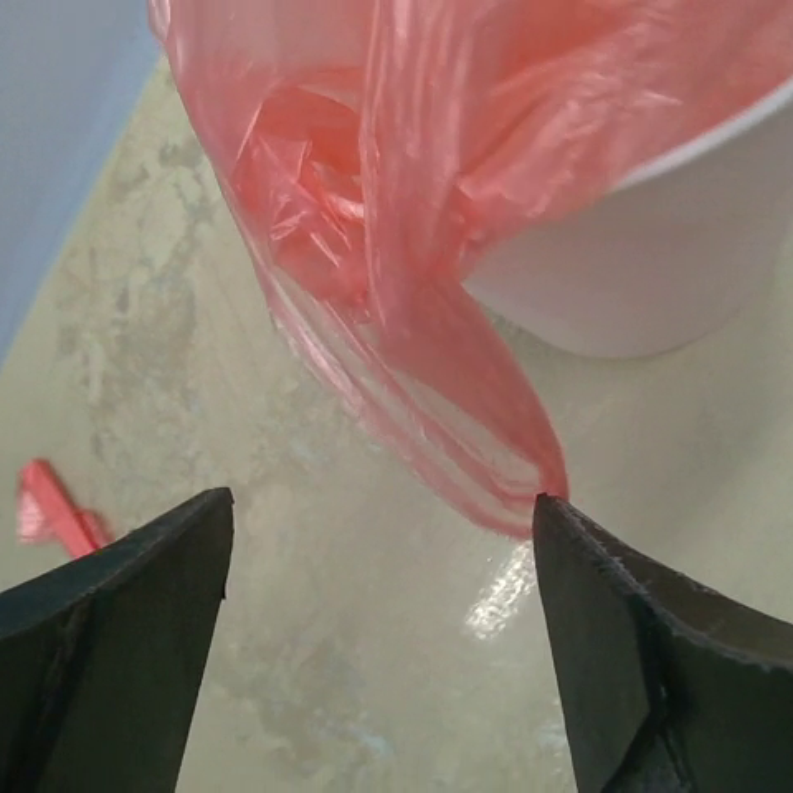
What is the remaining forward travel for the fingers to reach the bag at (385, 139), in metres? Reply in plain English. About 0.043 m, forward only.
